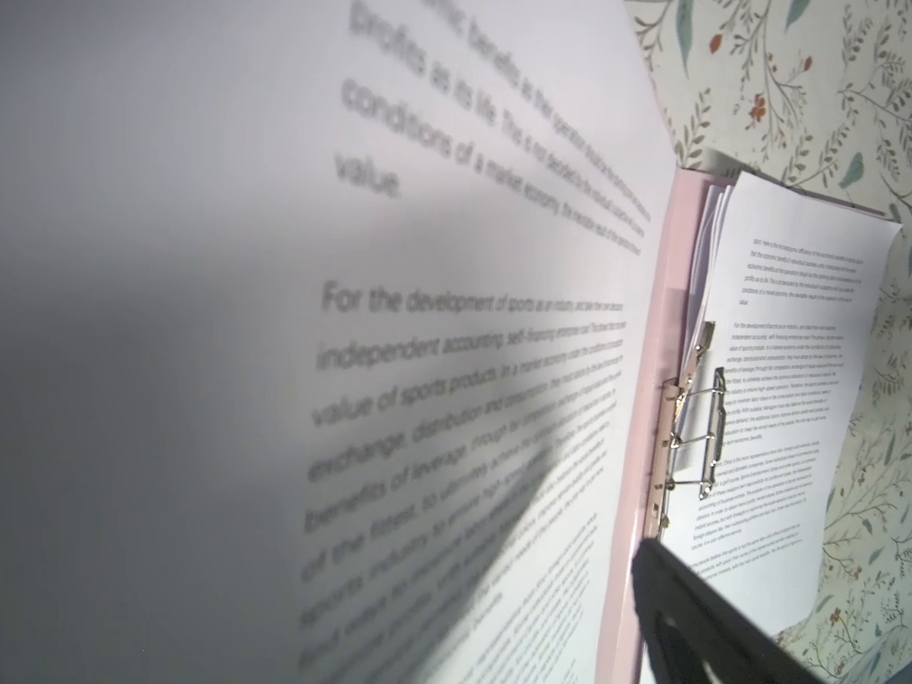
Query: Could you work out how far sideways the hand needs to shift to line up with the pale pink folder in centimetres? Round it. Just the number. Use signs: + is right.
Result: 13
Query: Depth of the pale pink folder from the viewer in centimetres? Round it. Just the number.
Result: 21
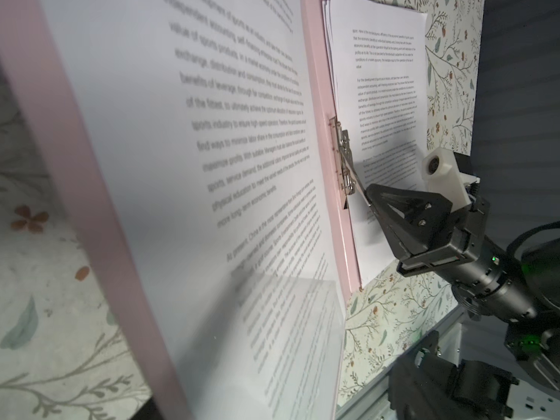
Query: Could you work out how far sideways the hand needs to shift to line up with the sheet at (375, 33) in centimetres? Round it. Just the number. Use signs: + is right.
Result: 10
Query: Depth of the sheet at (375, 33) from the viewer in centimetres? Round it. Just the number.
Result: 30
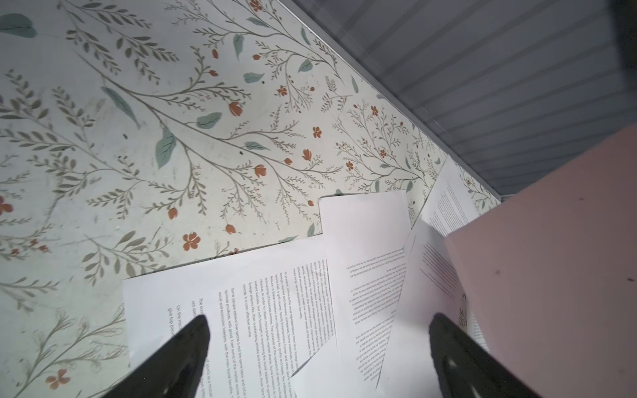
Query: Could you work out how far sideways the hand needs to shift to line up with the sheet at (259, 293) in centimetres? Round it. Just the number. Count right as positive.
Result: -7
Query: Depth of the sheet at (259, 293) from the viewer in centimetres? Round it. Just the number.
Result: 26
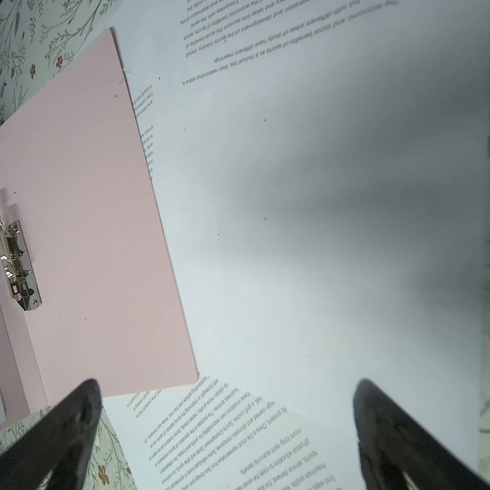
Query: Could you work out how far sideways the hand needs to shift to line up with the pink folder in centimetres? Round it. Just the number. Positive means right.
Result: -19
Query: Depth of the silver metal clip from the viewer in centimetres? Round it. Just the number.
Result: 36
